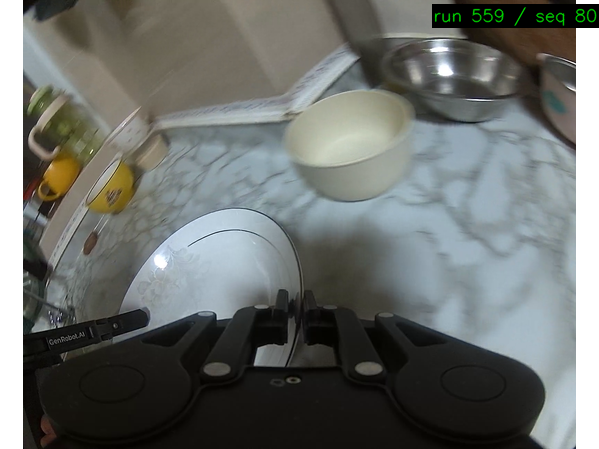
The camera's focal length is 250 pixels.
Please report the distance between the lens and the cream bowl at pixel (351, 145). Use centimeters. 25.6 cm
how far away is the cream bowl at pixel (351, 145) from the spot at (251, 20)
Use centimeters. 16.6 cm
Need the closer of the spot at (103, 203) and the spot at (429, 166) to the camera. the spot at (429, 166)
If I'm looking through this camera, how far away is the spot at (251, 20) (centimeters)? 17.5 cm
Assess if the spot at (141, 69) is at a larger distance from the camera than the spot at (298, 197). yes
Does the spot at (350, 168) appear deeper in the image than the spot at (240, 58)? no
